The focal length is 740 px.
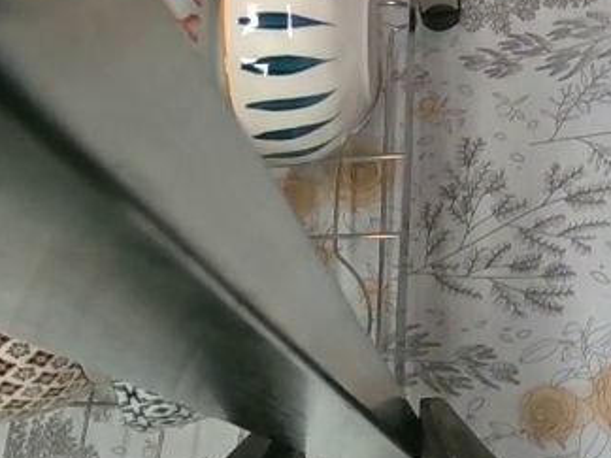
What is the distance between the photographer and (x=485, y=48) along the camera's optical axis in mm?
412

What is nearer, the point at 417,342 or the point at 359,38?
the point at 359,38

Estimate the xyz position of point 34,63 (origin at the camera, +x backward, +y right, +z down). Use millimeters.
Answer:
(-40, -14, -8)

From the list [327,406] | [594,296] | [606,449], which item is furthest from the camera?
[594,296]

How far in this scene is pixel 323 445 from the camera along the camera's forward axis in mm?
118

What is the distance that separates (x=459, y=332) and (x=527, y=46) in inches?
6.44

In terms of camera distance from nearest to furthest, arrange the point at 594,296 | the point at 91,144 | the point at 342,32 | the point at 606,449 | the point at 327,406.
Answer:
the point at 91,144 → the point at 327,406 → the point at 342,32 → the point at 606,449 → the point at 594,296

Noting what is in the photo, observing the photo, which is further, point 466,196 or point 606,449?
point 466,196

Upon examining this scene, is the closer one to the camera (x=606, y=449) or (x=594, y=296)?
(x=606, y=449)

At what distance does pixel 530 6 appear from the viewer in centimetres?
41.4

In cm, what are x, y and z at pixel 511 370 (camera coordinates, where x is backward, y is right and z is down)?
(-34.8, 10.0, 6.9)

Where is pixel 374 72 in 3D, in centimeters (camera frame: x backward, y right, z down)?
(-32.7, 3.0, -6.7)

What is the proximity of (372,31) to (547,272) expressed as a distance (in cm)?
14.5

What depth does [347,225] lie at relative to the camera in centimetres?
39.5

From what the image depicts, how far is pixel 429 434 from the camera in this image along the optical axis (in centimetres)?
11.6

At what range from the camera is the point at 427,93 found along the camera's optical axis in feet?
1.348

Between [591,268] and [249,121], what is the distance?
182 mm

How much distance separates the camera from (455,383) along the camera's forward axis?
35.2 centimetres

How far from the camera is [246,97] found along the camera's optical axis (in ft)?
0.974

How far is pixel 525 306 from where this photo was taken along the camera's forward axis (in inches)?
14.07

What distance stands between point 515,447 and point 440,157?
0.156m

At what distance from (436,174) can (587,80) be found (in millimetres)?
94

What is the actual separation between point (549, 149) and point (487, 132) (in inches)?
1.33
